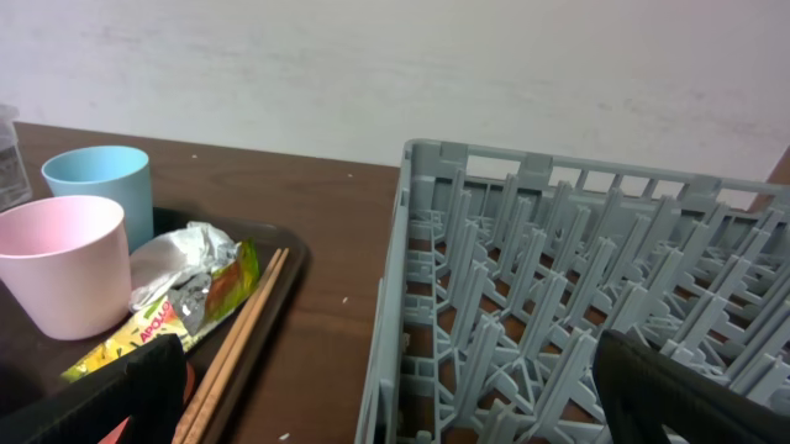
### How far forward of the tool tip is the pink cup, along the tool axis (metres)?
about 0.136 m

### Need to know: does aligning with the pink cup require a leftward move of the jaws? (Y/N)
Y

